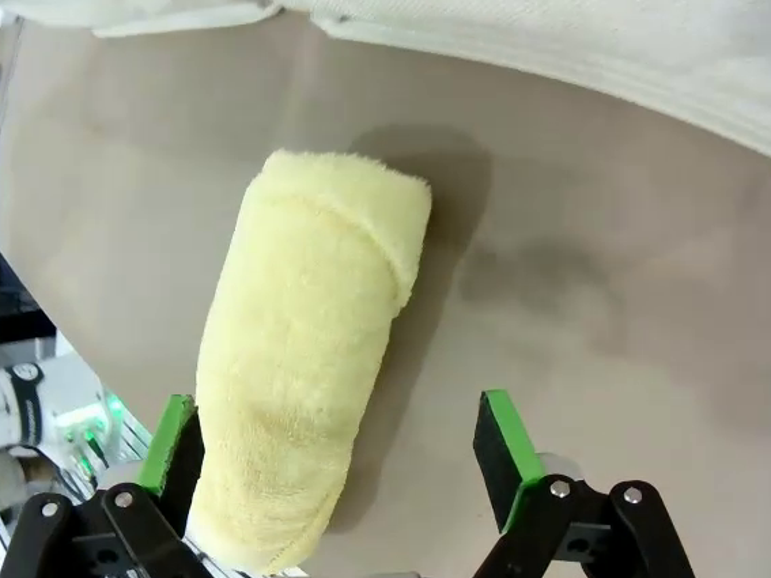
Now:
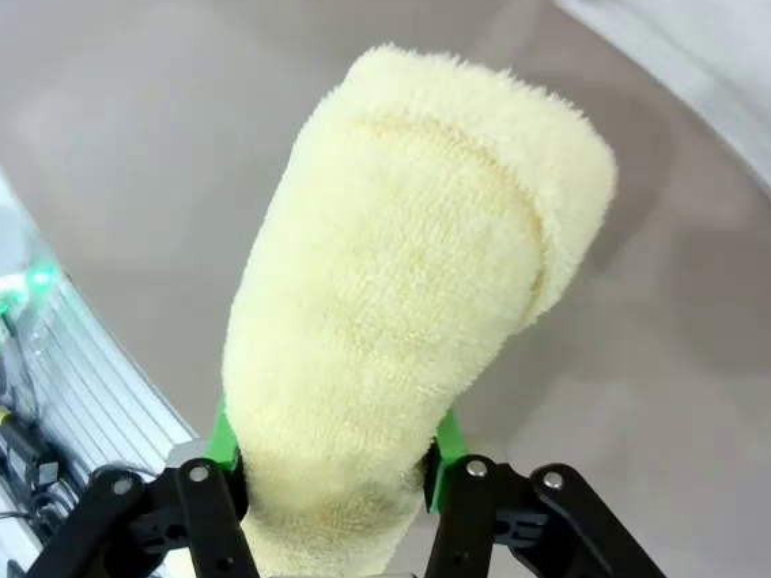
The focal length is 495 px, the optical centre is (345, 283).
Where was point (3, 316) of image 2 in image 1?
[90, 442]
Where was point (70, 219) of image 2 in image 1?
[94, 339]
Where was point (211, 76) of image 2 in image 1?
[148, 202]
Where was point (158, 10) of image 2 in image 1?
[111, 164]
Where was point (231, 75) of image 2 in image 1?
[158, 197]
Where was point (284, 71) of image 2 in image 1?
[185, 182]
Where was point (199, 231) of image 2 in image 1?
[165, 321]
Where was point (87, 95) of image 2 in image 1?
[86, 242]
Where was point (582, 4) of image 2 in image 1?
[340, 32]
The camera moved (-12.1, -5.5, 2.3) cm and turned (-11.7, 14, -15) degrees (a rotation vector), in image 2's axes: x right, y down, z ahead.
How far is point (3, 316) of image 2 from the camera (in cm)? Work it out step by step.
Match in image 1: (90, 442)
Lens distortion: too large to triangulate
Depth by eye ≈ 52.7 cm
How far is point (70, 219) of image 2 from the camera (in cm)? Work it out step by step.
Match in image 1: (94, 339)
Lens distortion: too large to triangulate
Depth by eye ≈ 32.3 cm
